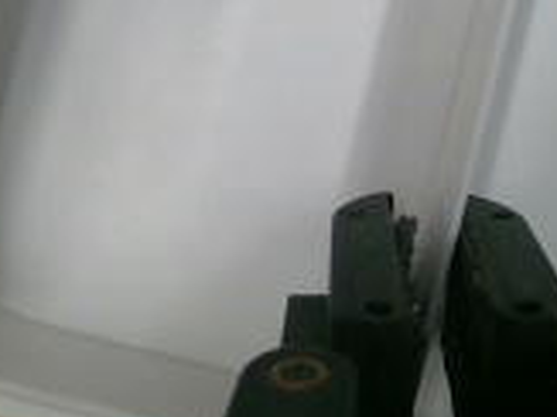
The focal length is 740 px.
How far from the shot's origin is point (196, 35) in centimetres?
10.8

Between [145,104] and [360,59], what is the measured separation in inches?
1.24

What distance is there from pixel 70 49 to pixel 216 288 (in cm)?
4.0

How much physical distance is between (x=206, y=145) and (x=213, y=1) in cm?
2.1

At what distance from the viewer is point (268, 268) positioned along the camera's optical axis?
4.20 inches

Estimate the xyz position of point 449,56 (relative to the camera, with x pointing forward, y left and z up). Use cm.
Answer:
(10.7, -2.5, 2.2)

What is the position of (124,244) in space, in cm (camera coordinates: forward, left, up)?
(10.8, 2.2, -0.5)

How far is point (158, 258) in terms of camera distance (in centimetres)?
10.8

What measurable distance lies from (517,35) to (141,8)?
0.179 feet

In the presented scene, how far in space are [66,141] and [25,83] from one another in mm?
10

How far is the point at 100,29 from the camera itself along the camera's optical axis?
0.357 ft

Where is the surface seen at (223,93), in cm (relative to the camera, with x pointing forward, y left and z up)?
(10.8, 0.8, 1.6)

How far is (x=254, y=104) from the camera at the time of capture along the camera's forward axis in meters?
0.108

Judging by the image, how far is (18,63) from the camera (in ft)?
0.359

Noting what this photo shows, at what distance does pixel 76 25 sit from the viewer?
10.9 cm

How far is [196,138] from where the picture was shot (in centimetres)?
10.8

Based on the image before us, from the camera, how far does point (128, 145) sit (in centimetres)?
10.8
